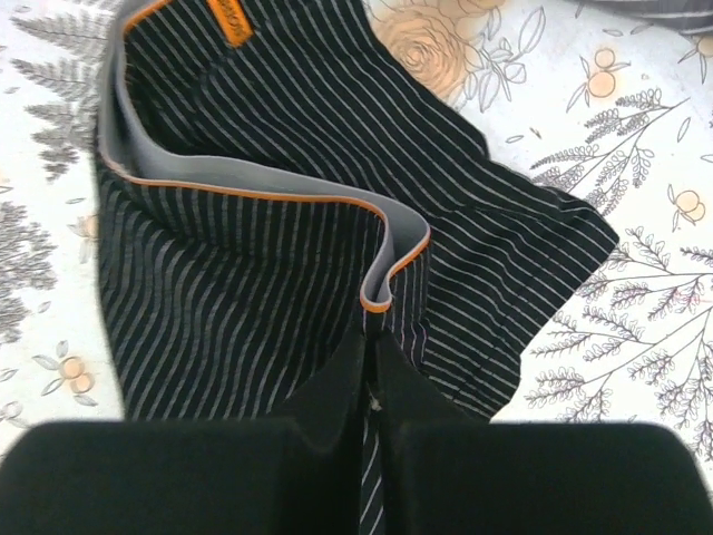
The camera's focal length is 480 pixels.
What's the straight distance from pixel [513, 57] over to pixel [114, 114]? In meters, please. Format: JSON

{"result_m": 0.162}

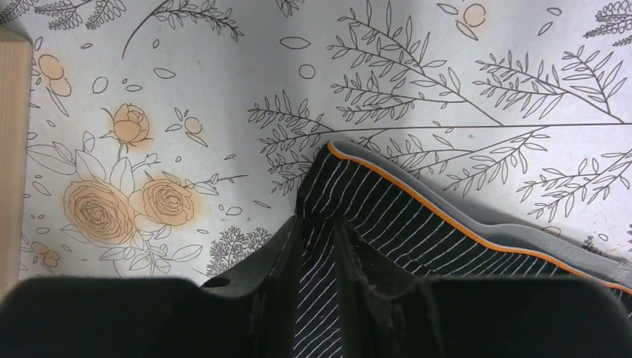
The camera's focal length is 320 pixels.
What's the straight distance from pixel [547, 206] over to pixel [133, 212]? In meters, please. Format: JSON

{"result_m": 0.194}

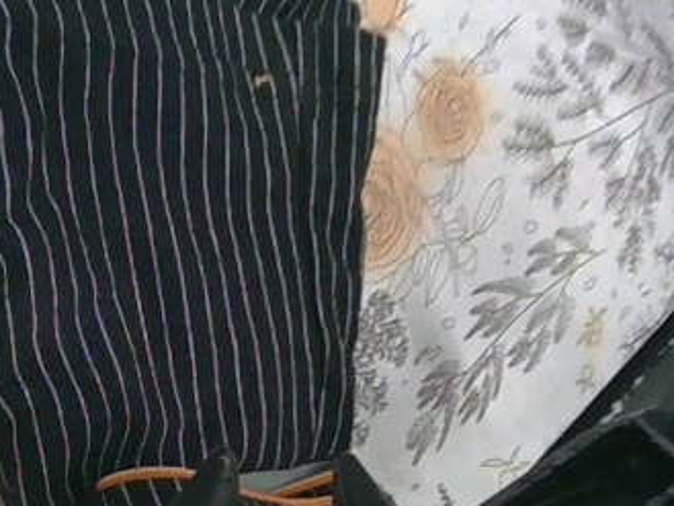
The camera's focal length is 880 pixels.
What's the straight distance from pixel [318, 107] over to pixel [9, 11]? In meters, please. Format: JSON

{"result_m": 0.079}

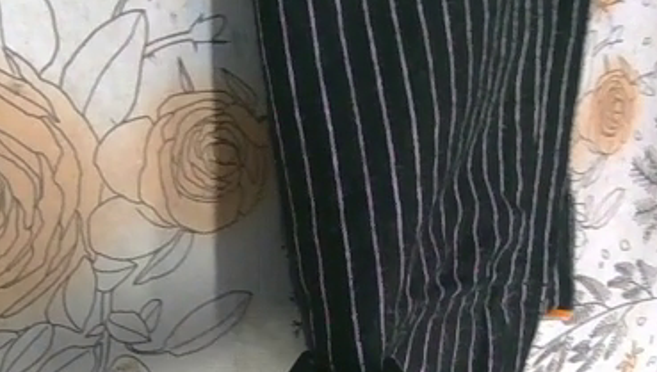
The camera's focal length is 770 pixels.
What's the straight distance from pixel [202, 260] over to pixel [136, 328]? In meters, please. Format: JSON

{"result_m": 0.017}

